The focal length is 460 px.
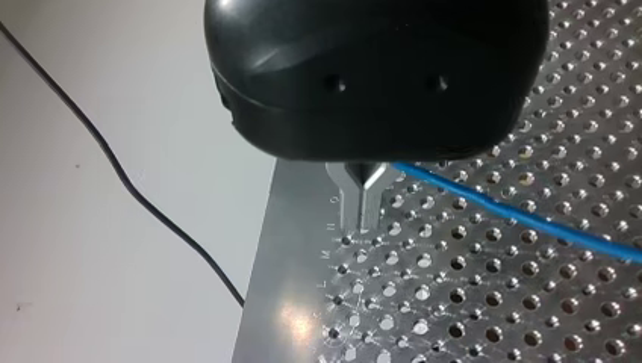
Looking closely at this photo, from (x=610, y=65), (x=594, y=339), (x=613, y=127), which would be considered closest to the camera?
(x=594, y=339)

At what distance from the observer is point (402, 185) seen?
12.27 inches

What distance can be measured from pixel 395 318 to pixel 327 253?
6.0 cm

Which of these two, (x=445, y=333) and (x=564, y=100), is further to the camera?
(x=564, y=100)

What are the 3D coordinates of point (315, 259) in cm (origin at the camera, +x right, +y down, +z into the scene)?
(-0.7, 4.2, 30.1)

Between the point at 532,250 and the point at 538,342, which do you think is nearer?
the point at 538,342

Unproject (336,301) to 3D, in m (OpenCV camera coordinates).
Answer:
(0.007, 0.066, 0.287)

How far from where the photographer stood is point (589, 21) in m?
0.336

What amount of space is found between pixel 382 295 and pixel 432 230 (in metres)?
0.053

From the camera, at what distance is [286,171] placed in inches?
13.24

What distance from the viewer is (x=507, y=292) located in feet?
0.875

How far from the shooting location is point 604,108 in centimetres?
30.3

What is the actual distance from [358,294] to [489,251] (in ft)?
0.275

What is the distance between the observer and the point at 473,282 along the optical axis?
0.278 meters

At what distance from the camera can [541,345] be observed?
0.251 m

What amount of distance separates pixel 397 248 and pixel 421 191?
0.142 ft

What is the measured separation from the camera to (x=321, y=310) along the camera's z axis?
0.285 meters
